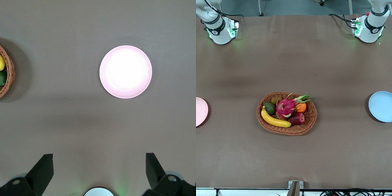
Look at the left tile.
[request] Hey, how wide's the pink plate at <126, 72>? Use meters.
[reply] To fit around the pink plate at <126, 72>, the fingers should spread 0.199 m.
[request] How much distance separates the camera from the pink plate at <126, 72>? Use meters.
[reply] The distance between the lens and the pink plate at <126, 72> is 0.610 m.
